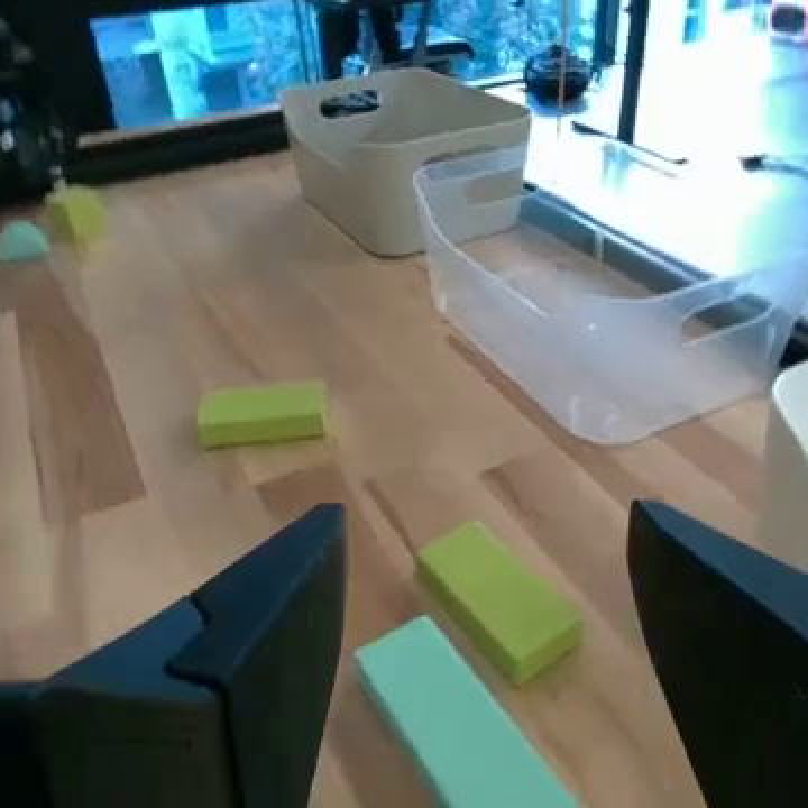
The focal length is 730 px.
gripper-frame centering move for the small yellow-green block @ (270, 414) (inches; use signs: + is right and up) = (-3.4, -2.8)
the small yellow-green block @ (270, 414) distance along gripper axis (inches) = 9.2
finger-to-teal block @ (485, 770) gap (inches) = 5.2
